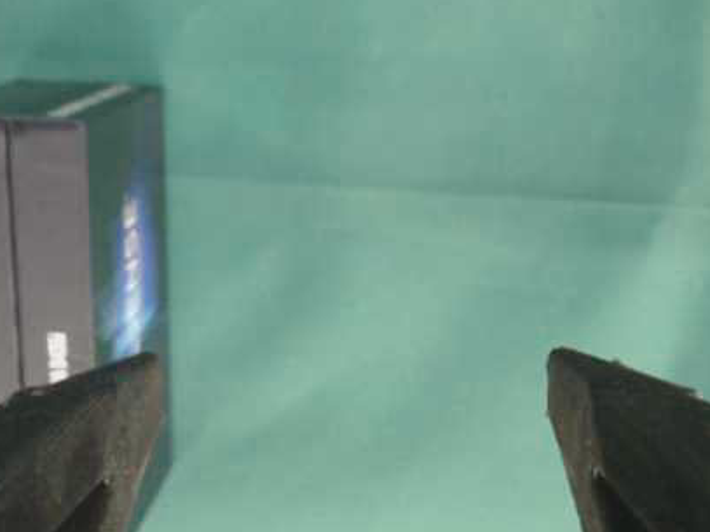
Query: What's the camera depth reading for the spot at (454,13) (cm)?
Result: 37.6 cm
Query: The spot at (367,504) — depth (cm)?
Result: 42.1 cm
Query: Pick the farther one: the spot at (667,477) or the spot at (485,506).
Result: the spot at (485,506)
